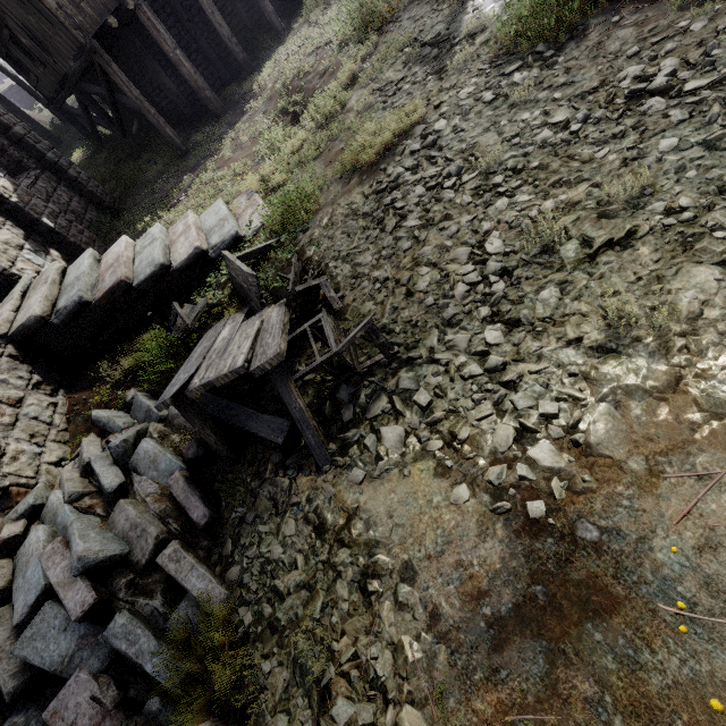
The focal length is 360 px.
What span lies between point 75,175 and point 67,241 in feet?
16.8

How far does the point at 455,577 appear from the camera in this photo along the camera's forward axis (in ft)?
8.52

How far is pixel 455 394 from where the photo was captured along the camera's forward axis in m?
3.29

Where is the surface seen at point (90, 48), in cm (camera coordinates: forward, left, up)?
(1202, 903, 1042)

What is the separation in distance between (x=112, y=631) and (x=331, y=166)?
743cm

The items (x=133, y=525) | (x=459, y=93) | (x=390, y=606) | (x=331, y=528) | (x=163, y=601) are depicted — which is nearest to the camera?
(x=390, y=606)

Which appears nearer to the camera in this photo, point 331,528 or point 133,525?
point 331,528

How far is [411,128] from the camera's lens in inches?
238

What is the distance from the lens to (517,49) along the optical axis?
546 centimetres

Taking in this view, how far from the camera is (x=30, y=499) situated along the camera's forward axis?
4.56 metres

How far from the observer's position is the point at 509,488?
269cm

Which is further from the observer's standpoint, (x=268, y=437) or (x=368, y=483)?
(x=268, y=437)

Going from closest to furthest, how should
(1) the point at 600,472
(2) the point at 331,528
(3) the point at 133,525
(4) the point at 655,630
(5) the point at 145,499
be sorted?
(4) the point at 655,630
(1) the point at 600,472
(2) the point at 331,528
(3) the point at 133,525
(5) the point at 145,499

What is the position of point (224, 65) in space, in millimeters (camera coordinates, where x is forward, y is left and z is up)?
(16609, 6358, 13625)

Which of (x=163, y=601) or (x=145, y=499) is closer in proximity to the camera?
(x=163, y=601)

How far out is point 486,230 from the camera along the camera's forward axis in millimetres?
4047

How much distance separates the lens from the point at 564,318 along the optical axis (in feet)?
10.2

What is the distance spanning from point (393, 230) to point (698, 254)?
10.6 feet

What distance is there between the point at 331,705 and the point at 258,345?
3.17 meters

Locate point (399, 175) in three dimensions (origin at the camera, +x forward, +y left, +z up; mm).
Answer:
(5539, -563, 2865)

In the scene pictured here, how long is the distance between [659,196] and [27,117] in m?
30.8

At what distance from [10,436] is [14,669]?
3.55 m

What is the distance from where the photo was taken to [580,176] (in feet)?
12.3
